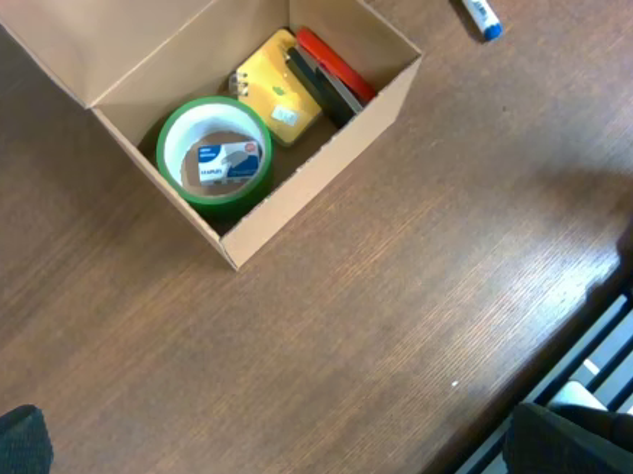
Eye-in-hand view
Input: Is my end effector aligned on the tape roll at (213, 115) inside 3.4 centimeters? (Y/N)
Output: N
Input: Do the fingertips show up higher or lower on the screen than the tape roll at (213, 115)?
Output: lower
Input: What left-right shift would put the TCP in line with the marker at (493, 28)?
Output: right by 19 centimeters
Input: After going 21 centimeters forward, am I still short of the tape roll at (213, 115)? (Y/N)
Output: Y
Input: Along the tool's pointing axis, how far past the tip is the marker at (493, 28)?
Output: 40 centimeters
